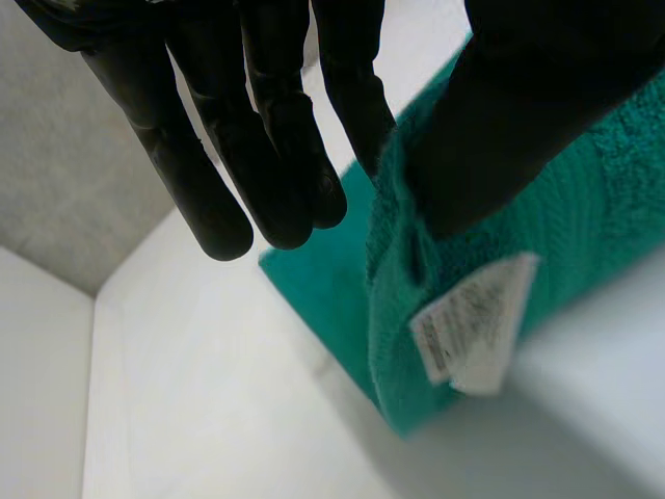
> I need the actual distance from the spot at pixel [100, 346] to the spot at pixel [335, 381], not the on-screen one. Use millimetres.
448
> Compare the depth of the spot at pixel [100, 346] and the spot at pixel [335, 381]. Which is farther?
spot at pixel [100, 346]
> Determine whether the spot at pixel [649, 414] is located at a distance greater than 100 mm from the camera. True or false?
True.
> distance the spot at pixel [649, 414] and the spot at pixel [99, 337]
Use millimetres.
640
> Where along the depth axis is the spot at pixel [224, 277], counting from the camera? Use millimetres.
451
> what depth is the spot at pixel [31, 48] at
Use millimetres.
582
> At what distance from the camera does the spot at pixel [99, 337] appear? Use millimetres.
594
